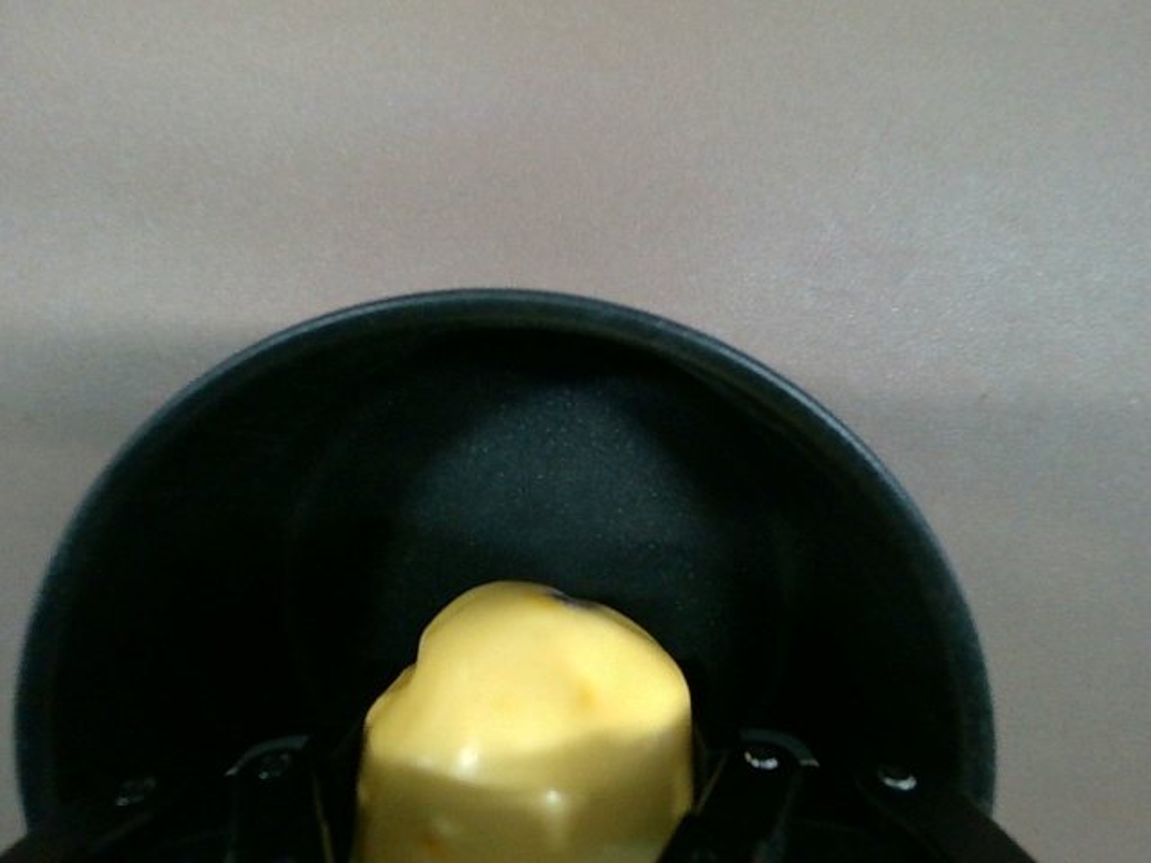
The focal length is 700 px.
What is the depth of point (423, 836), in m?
0.117
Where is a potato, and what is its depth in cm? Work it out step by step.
Pixel: (527, 727)
Edge pixels: (365, 722), (691, 722)
Size in the image = 691 - 365 = 326 px
Physical size ≈ 6.2 cm
Distance = focal length · physical size / size in the image = 700 · 6.2 / 326 = 13.3 cm
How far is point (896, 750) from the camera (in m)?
0.141
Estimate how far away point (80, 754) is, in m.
0.122
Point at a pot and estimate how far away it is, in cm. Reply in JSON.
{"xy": [164, 540], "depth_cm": 13.5}
